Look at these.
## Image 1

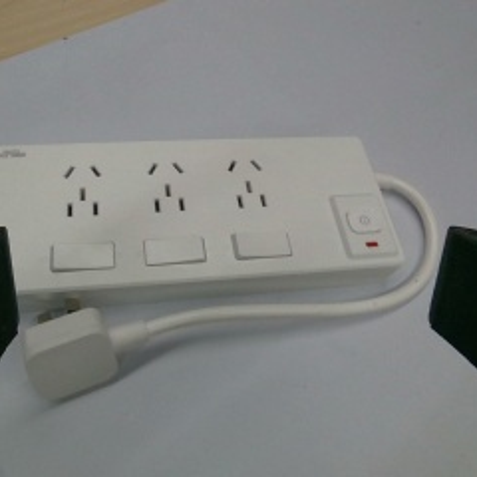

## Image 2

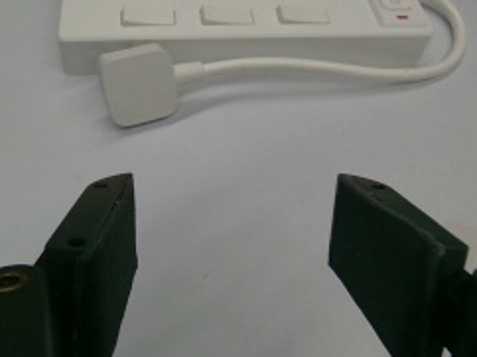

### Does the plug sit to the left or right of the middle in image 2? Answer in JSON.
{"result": "left"}

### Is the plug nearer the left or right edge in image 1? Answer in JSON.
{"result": "left"}

